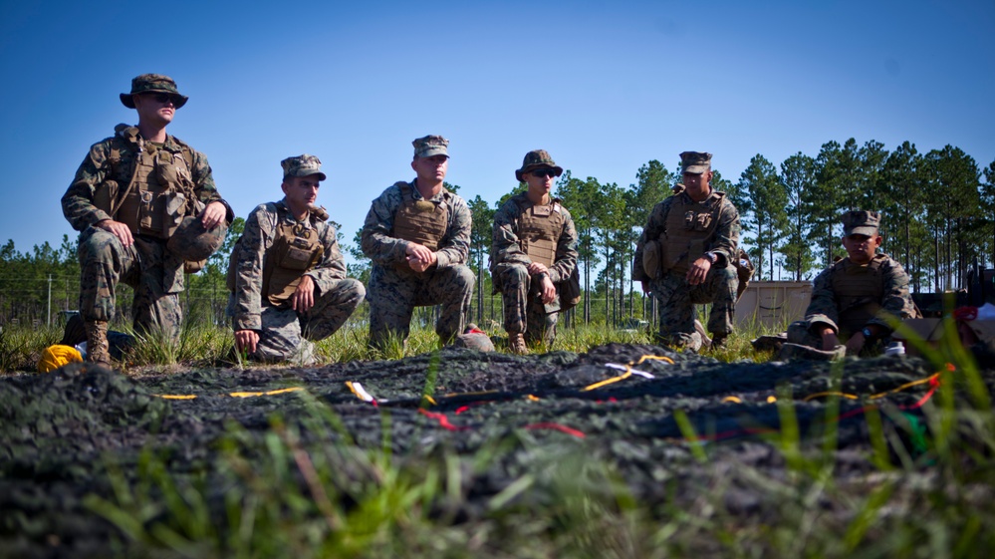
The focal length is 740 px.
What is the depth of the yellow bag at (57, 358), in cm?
529.7
